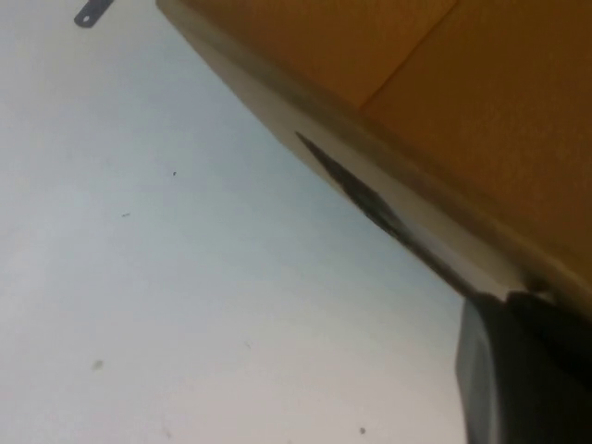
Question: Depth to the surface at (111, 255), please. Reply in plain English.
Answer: The camera sees the surface at (111, 255) at a depth of 17.3 inches.

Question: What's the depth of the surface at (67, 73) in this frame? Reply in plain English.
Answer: The surface at (67, 73) is at a depth of 20.8 inches.

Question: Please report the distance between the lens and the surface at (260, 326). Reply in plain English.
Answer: The distance from the camera to the surface at (260, 326) is 15.2 inches.

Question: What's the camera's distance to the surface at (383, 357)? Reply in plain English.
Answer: The distance between the camera and the surface at (383, 357) comes out to 14.1 inches.

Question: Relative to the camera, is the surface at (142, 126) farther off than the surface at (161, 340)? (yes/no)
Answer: Yes.

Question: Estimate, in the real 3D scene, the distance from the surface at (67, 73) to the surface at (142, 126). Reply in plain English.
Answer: A string stretched from the surface at (67, 73) to the surface at (142, 126) would measure 4.2 inches.

